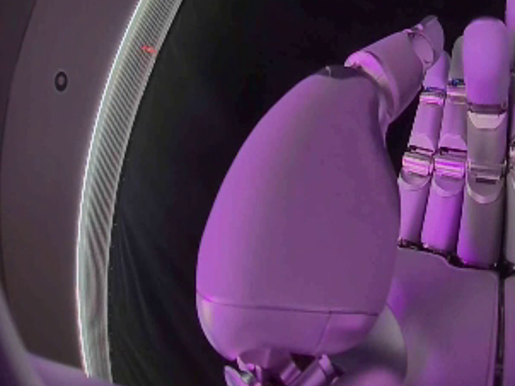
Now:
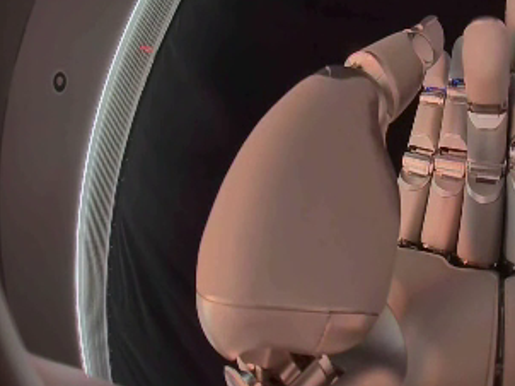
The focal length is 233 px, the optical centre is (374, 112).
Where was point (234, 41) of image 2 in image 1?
[235, 42]
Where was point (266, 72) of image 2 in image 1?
[267, 73]
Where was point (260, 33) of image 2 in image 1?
[260, 33]
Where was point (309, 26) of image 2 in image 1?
[310, 27]
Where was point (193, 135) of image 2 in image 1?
[194, 135]
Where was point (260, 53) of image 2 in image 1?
[260, 54]
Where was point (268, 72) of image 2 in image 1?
[269, 73]
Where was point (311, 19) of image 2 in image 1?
[312, 20]
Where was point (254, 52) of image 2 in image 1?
[255, 52]
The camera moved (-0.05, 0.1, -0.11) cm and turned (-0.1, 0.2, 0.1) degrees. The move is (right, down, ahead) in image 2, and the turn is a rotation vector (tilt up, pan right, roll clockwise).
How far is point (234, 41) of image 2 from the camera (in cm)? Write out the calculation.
Match in image 1: (235, 42)
Lens distortion: too large to triangulate
Depth ≈ 88.5 cm
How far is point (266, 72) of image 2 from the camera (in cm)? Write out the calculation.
Match in image 1: (267, 73)
Lens distortion: too large to triangulate
Depth ≈ 80.7 cm
